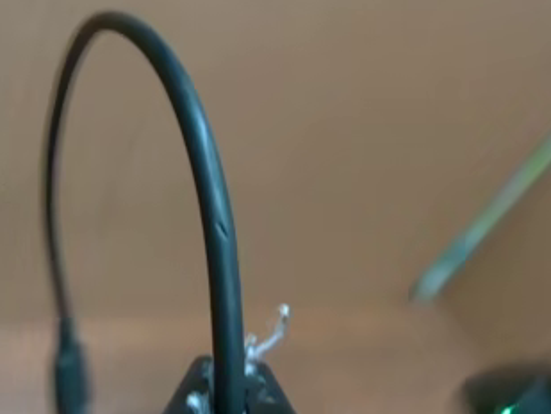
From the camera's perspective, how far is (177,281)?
0.84 m

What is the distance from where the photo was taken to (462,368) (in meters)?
1.09

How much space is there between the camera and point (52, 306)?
0.77 meters

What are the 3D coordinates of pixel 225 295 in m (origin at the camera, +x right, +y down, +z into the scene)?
(-0.008, 0.014, 0.092)

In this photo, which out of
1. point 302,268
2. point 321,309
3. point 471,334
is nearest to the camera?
point 302,268

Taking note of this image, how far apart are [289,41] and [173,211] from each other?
0.855 feet

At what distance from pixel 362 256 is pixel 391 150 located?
237mm

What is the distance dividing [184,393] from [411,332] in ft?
3.55

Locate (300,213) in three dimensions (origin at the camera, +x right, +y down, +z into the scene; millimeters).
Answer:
(35, 8, 852)

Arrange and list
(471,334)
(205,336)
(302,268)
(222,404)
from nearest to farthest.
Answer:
(222,404), (205,336), (302,268), (471,334)

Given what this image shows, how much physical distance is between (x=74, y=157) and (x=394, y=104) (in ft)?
1.37

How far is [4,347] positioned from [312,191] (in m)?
0.46

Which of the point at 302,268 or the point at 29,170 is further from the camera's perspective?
the point at 302,268

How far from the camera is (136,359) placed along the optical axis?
794 mm

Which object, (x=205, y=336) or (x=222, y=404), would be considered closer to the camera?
(x=222, y=404)

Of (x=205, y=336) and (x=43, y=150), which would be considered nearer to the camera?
(x=43, y=150)

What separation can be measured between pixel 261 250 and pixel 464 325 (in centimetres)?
51.7

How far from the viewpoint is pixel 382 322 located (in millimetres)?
1093

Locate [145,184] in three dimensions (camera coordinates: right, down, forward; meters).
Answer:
(-0.157, -0.027, 0.688)

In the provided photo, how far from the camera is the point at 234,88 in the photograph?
2.118ft

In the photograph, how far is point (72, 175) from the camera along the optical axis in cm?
63.5

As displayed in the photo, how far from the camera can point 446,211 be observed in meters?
1.02

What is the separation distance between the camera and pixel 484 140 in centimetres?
91.6
